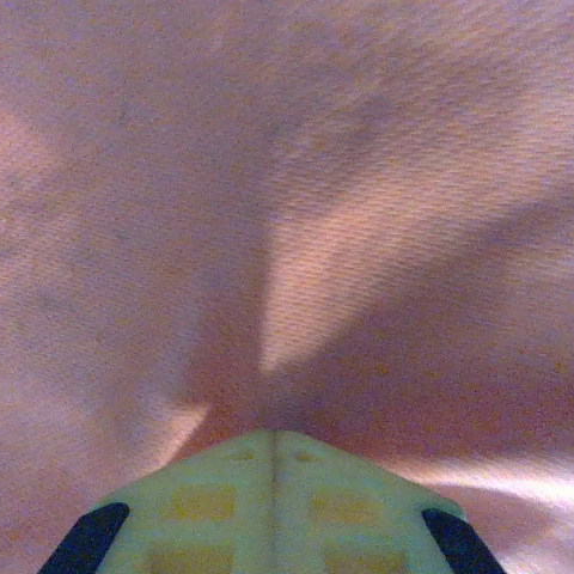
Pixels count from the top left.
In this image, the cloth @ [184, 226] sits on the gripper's left.
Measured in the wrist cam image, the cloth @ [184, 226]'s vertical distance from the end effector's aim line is 4 cm up.
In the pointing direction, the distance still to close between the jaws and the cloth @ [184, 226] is 2 cm.
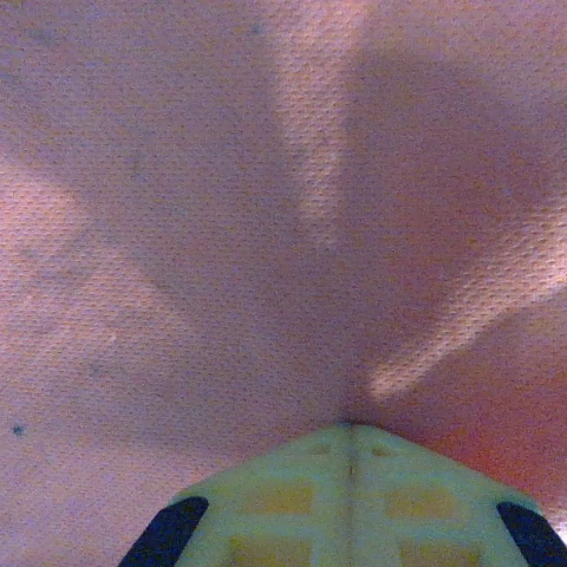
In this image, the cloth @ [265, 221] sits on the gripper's left.
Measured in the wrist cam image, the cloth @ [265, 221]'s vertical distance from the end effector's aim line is 4 cm up.
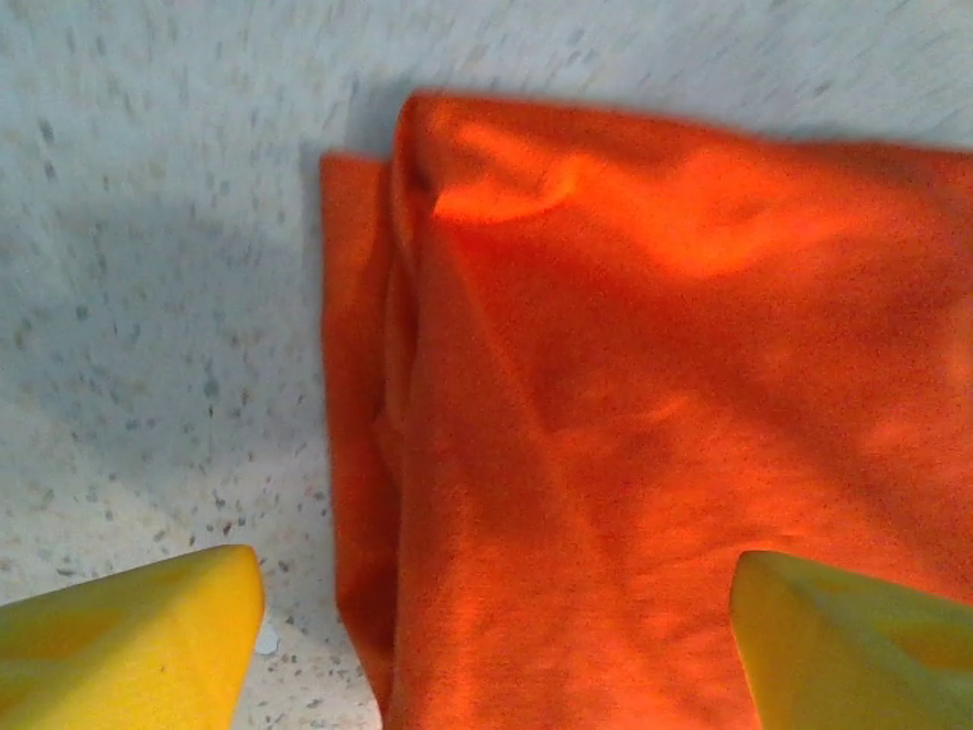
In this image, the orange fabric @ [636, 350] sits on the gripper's right.
